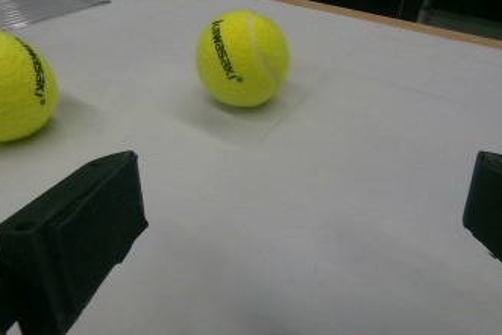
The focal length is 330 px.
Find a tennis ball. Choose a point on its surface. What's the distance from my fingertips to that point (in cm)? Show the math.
Where the fingertips would meet: pixel (301, 172), depth ~ 11.2 cm
Tennis ball: pixel (5, 76), depth ~ 17.5 cm
Ahead = object depth - fingertip depth = 17.5 - 11.2 = 6.3 cm
Right of the fingertips ~ -15.3 cm
Down from the fingertips ~ -4.7 cm
Total distance = sqrt(ahead**2 + right**2 + down**2) = sqrt(6.3**2 + (-15.3)**2 + (-4.7)**2) = 17.2 cm
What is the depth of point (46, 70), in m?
0.196
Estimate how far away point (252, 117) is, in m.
0.238
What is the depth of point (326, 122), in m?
0.238
